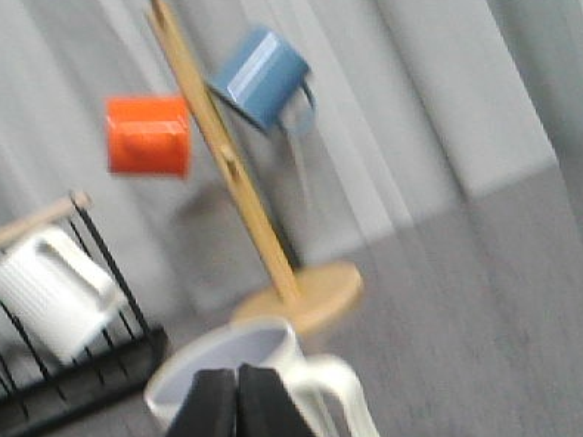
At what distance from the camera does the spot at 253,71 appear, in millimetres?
610mm
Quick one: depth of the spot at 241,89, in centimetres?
60.8cm
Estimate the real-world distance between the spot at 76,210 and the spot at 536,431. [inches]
18.8in
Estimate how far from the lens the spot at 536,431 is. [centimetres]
37.5cm
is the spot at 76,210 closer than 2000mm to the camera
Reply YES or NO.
YES
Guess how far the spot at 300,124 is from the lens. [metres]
0.695m
